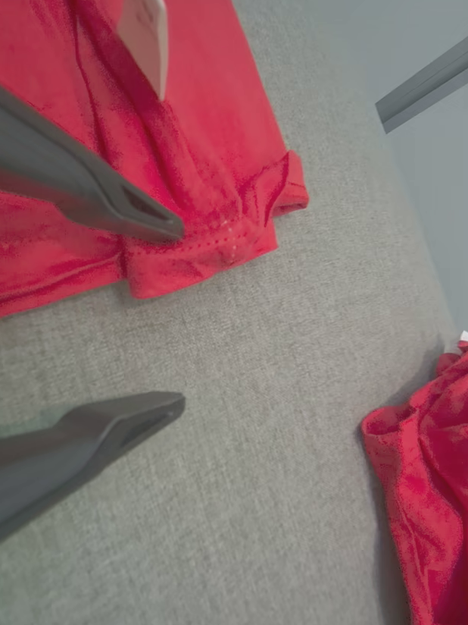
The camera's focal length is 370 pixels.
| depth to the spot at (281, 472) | 141 millimetres |
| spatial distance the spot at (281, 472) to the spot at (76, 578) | 75 millimetres |
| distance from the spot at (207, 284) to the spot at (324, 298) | 68 millimetres |
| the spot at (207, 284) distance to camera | 135 millimetres |
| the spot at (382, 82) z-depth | 588 millimetres |
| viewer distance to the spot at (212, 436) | 125 millimetres |
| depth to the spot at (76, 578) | 93 millimetres |
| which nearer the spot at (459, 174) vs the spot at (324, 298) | The spot at (324, 298) |
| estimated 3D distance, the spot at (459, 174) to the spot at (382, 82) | 199 millimetres |
